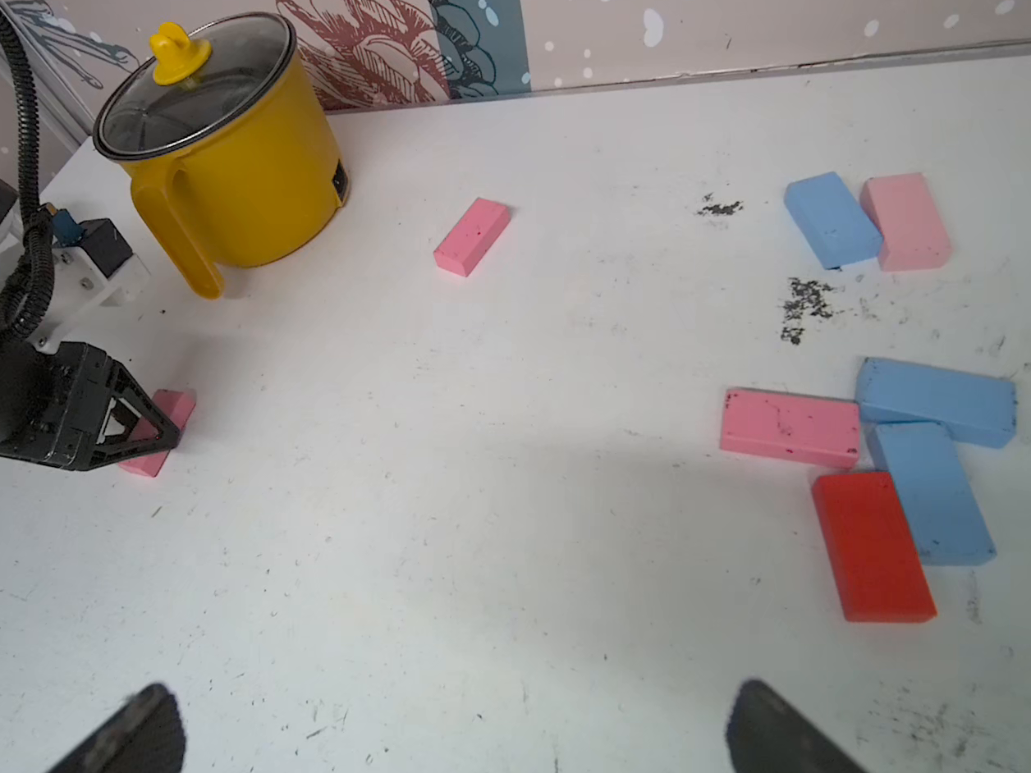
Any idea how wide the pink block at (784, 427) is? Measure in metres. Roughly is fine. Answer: Approximately 0.03 meters.
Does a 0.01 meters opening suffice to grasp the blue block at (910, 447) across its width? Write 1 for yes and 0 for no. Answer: 0
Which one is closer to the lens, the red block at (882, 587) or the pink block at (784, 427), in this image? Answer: Should be the red block.
